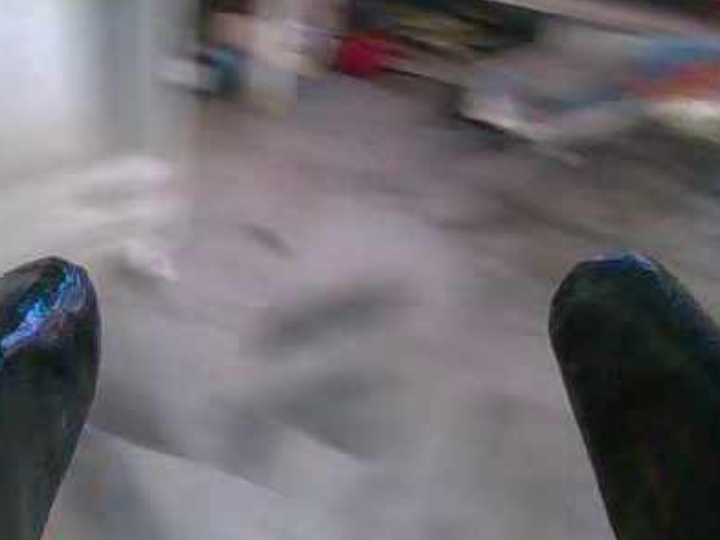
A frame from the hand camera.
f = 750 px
(1) Let me know whether the surface at x=608, y=329 is farther from the camera than 8.7 in. Write 1 for yes and 0 for no.
Solution: 0
(2) The surface at x=656, y=500 — depth?
Solution: Roughly 3.2 in from the viewpoint.
(3) Between the surface at x=158, y=515 and the surface at x=39, y=335, which is further from where the shot was taken?
Solution: The surface at x=158, y=515 is the more distant one.
